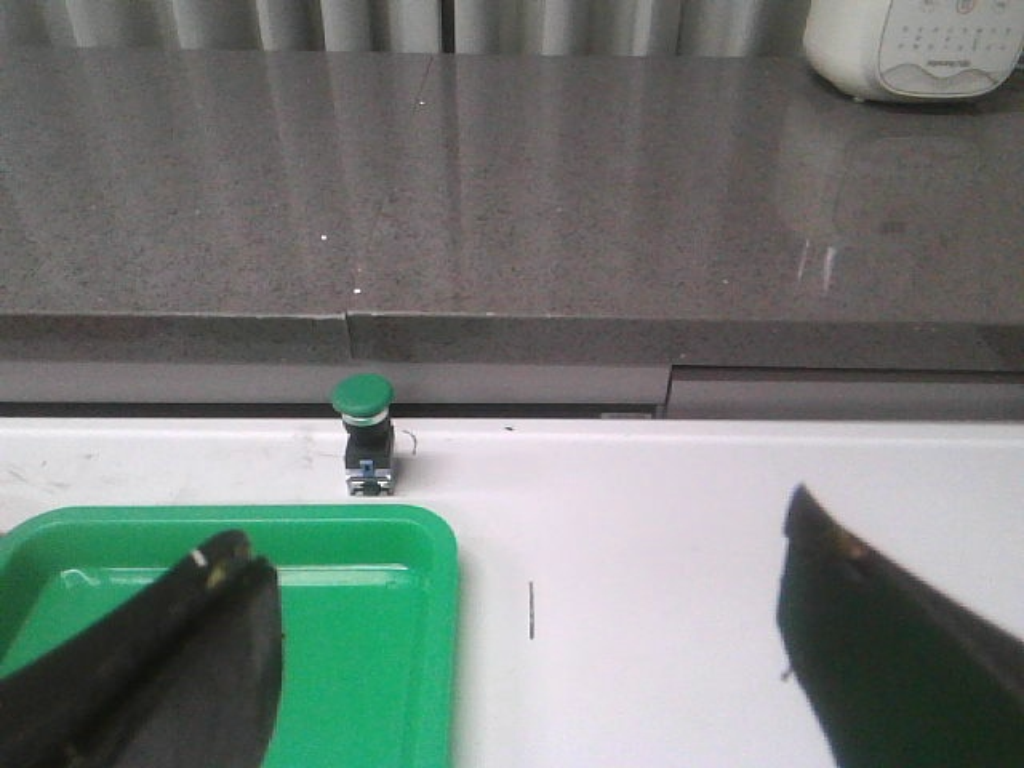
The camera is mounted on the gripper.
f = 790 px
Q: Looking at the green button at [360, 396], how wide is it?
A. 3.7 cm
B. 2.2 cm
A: A.
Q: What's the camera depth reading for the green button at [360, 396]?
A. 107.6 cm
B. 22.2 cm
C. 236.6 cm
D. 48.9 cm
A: D.
